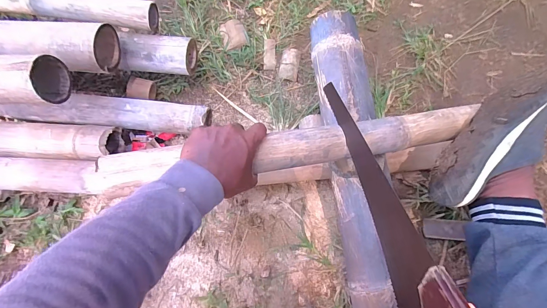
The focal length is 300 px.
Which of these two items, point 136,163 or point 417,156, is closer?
point 136,163

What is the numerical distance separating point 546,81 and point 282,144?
371mm

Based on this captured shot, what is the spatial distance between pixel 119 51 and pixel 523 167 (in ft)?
2.367

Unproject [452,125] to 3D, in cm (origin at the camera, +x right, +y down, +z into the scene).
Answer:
(29.2, -4.7, 49.4)

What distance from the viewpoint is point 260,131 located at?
413 millimetres

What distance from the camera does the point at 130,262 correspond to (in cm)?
24.1

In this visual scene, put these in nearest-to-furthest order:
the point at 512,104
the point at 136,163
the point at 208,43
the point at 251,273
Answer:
the point at 136,163, the point at 512,104, the point at 251,273, the point at 208,43

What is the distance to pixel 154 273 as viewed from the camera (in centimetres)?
26.5

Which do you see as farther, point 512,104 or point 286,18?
point 286,18

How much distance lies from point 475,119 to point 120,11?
0.688 m

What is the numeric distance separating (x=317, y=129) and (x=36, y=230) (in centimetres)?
56.6

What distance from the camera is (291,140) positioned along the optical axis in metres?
0.434

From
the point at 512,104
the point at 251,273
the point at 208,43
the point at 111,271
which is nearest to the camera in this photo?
the point at 111,271

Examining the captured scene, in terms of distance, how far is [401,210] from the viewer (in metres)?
0.343

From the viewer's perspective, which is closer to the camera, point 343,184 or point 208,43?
point 343,184

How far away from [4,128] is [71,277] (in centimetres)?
54.1

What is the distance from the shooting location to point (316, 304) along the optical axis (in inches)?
20.49

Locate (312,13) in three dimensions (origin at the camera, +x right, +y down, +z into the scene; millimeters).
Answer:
(111, -404, 872)

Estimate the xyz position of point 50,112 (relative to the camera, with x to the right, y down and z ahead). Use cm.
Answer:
(-43.6, -8.0, 58.9)

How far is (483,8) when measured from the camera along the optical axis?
81.3cm

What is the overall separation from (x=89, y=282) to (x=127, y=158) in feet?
0.674

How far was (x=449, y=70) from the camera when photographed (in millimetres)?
764

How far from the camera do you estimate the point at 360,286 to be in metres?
0.443
